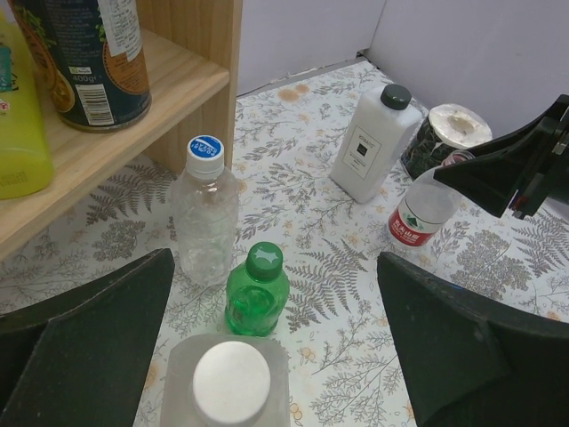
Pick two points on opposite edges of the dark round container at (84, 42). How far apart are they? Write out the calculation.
True size ≈ 6.7 cm
Opposite edges: (39, 68), (142, 52)
Size in pixels = √((142 − 39)² + (68 − 52)²) = 104 px
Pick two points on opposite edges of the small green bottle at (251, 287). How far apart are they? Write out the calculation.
True size ≈ 5.8 cm
Opposite edges: (227, 286), (289, 290)
Size in pixels = √((289 − 227)² + (290 − 286)²) = 62 px
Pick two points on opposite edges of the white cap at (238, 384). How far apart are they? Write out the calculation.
True size ≈ 3.8 cm
Opposite edges: (192, 384), (269, 384)
Size in pixels = 269 − 192 = 77 px
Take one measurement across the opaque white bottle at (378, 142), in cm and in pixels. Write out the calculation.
True size ≈ 8.0 cm
Opposite edges: (348, 126), (400, 155)
Size in pixels = √((400 − 348)² + (155 − 126)²) = 60 px
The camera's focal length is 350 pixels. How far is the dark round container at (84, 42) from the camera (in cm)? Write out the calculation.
Distance from the camera = focal length × true size ÷ size in pixels = 350 × 6.7 ÷ 104 = 22.5 cm
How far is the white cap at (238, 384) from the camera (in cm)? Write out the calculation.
Distance from the camera = focal length × true size ÷ size in pixels = 350 × 3.8 ÷ 77 = 17.3 cm
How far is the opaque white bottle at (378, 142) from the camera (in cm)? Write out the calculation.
Distance from the camera = focal length × true size ÷ size in pixels = 350 × 8.0 ÷ 60 = 46.7 cm
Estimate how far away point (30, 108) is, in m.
0.235
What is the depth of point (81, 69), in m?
0.225
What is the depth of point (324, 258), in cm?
48.4
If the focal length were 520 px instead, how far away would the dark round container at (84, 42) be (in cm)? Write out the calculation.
Distance from the camera = focal length × true size ÷ size in pixels = 520 × 6.7 ÷ 104 = 33.5 cm
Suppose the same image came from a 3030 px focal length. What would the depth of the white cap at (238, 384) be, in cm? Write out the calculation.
Distance from the camera = focal length × true size ÷ size in pixels = 3030 × 3.8 ÷ 77 = 149.5 cm
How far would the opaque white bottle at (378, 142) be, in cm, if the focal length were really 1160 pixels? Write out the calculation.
Distance from the camera = focal length × true size ÷ size in pixels = 1160 × 8.0 ÷ 60 = 154.7 cm
